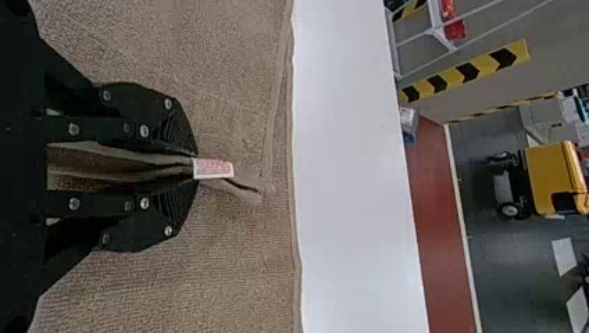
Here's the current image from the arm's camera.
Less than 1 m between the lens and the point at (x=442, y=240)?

no

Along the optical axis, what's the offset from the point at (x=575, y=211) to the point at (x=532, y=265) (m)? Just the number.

1.06

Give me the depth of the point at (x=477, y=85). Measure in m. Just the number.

1.98

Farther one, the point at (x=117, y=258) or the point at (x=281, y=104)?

point at (x=281, y=104)

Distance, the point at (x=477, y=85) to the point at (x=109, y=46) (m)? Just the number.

2.26

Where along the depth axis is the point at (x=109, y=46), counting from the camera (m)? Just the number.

0.18

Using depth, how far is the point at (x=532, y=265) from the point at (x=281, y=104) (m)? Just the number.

5.13

